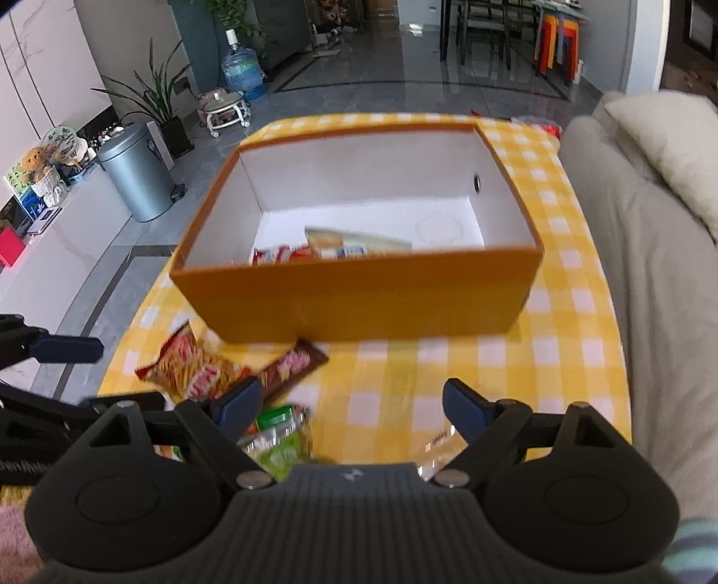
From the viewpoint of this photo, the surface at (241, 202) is 385mm away.
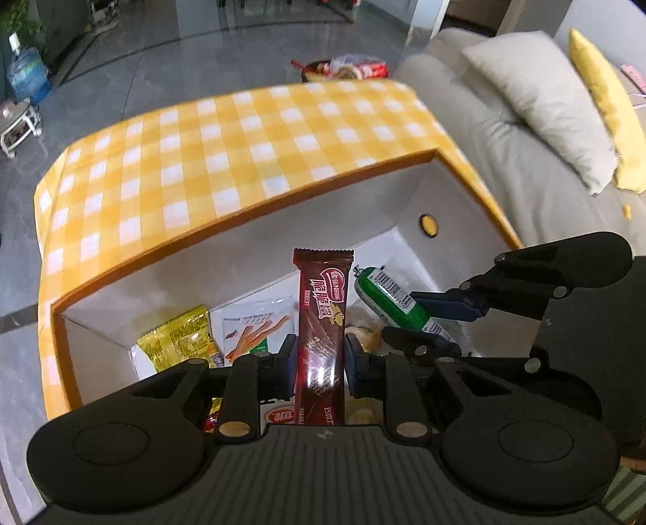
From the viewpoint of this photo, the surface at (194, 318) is 228mm away.
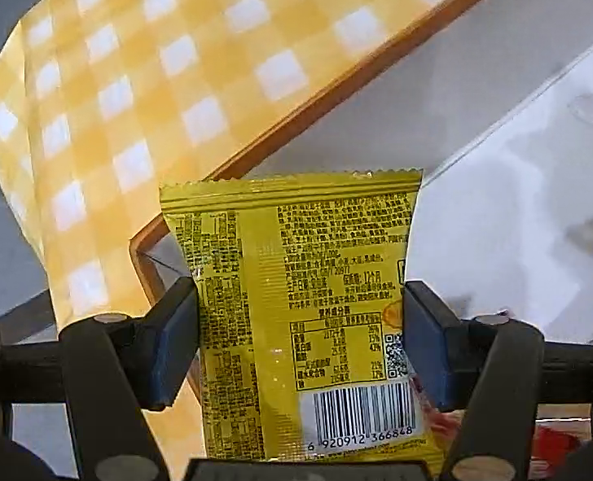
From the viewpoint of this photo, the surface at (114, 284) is 357mm away.
